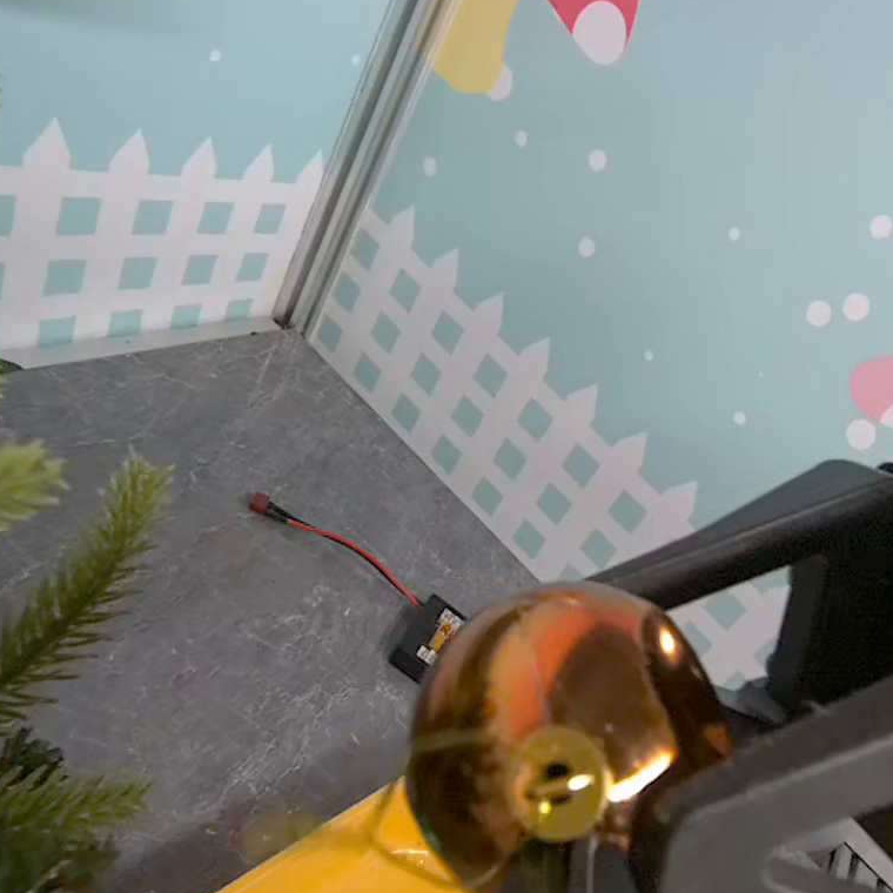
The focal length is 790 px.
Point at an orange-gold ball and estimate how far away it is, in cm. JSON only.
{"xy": [566, 709], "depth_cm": 10.1}
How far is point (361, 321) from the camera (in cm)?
81.4
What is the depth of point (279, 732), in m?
0.495
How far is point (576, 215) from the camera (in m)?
0.679
